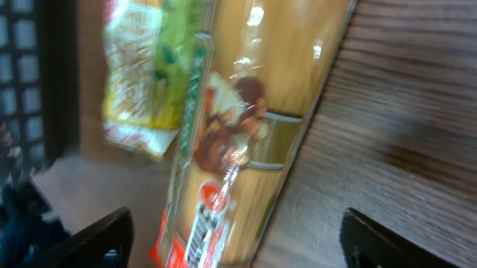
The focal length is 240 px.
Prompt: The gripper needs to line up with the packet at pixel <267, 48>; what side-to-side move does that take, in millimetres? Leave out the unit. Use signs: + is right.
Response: 14

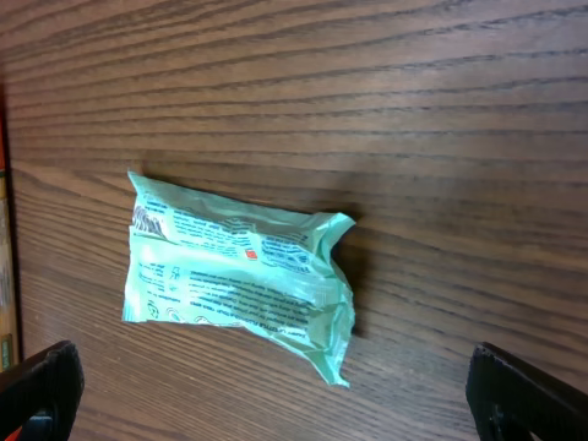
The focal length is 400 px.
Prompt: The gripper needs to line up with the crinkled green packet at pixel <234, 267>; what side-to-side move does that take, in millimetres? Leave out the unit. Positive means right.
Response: -18

